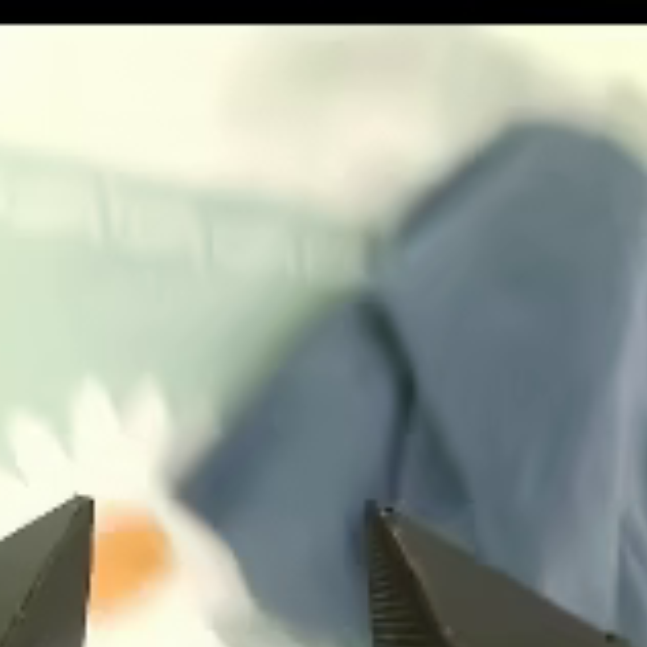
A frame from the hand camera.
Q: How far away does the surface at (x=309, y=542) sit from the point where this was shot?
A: Maybe 34.4 cm.
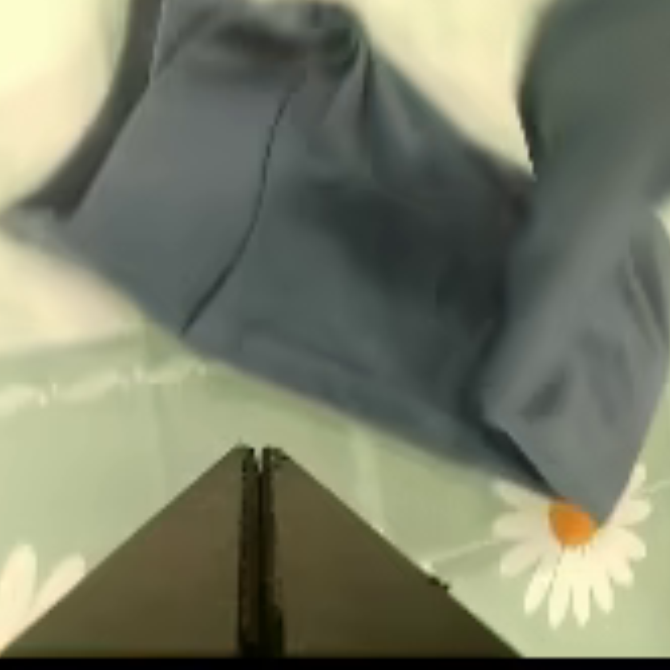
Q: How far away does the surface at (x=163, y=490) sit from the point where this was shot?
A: Maybe 39.2 cm.
